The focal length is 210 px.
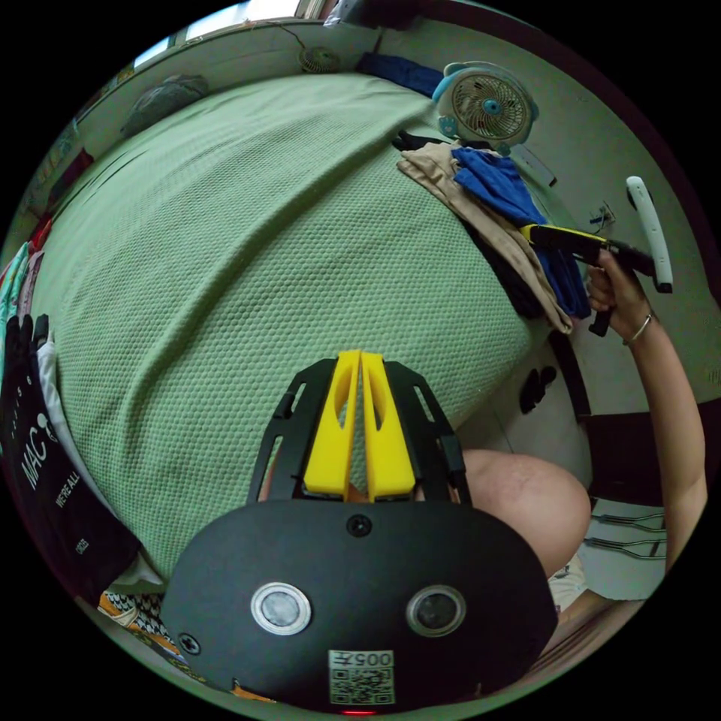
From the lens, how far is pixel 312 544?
4.2cm

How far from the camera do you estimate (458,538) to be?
0.139 feet

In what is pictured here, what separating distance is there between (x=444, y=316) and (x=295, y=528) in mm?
248

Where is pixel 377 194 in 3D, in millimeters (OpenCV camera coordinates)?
(20, -251, 247)

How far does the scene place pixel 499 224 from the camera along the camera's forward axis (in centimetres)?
23.5

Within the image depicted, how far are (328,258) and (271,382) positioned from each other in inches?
6.04

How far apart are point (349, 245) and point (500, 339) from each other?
0.774 feet

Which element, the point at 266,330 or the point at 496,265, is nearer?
the point at 266,330

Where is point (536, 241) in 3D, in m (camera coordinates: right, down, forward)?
(0.262, -0.189, 0.220)

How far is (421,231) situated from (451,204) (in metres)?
0.08

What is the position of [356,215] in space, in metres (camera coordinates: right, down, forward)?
(-0.010, -0.201, 0.239)

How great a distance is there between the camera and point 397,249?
0.24m

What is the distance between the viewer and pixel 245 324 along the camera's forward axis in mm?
198

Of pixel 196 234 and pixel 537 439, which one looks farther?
pixel 537 439

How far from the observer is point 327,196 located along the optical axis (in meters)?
0.23

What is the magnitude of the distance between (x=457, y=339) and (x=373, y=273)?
0.13m

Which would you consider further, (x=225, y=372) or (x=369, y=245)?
(x=369, y=245)

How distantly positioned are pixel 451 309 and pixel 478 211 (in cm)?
17.4

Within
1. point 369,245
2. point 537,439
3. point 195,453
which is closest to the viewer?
point 195,453

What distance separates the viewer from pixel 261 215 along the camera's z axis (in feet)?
0.70

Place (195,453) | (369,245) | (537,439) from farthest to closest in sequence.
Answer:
1. (537,439)
2. (369,245)
3. (195,453)

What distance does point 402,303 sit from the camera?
0.768 feet

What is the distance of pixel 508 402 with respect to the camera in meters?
0.92
